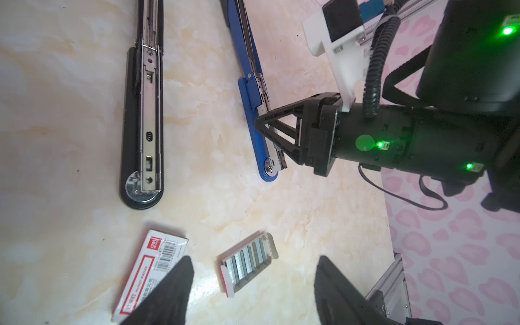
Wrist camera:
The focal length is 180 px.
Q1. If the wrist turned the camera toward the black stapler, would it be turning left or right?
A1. left

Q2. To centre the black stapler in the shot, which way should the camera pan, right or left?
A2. left

